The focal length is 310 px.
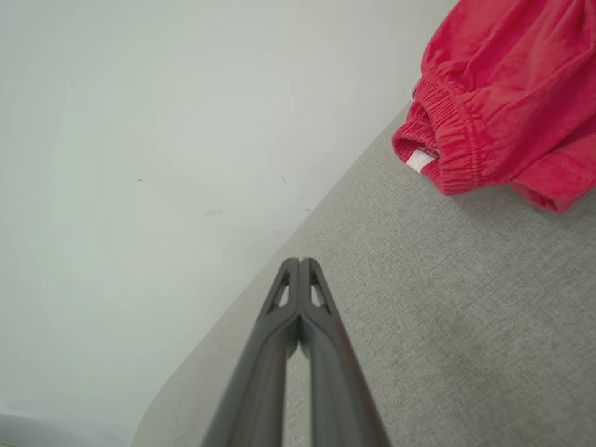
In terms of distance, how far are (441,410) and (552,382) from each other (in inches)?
1.95

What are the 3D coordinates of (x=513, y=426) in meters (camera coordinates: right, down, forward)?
(0.086, 0.081, 0.116)

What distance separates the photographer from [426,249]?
0.195 meters

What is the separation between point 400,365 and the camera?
6.62 inches

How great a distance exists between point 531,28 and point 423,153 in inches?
3.32

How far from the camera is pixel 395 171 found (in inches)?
11.17

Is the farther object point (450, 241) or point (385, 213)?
point (385, 213)

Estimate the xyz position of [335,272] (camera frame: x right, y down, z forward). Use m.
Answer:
(0.033, 0.044, 0.266)

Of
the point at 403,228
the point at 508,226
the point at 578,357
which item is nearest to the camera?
the point at 578,357

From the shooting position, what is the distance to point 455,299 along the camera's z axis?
0.530 ft

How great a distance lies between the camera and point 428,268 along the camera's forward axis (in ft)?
0.610

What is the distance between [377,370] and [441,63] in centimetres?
18.8

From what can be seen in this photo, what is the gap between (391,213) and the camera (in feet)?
0.818

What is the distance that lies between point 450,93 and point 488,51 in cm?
2.9

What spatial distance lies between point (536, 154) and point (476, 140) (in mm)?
24

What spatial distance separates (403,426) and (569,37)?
0.187 m

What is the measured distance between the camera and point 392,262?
0.704 ft

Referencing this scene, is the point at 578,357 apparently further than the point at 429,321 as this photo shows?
No

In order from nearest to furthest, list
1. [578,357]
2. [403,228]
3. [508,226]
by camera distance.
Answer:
[578,357], [508,226], [403,228]

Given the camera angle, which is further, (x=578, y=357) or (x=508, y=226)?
(x=508, y=226)

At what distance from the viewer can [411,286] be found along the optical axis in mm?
189

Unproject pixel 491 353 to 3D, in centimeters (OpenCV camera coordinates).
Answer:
(8.8, 5.9, 13.5)

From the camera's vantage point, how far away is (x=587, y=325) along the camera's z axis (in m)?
0.113
